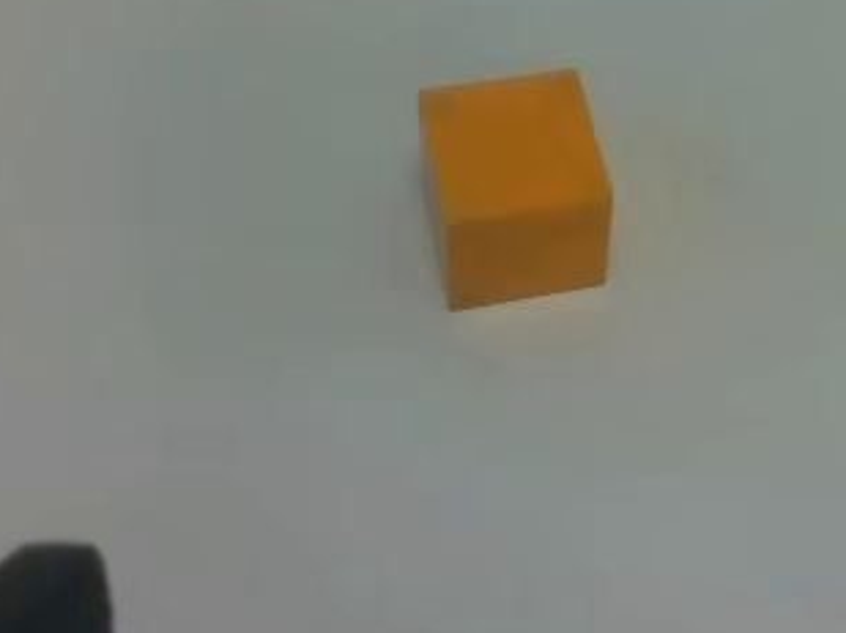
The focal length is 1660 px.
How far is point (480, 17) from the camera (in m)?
0.465
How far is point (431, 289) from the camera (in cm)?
40.9
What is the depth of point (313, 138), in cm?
43.7
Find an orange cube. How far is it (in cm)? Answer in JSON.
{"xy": [513, 152], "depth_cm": 38.8}
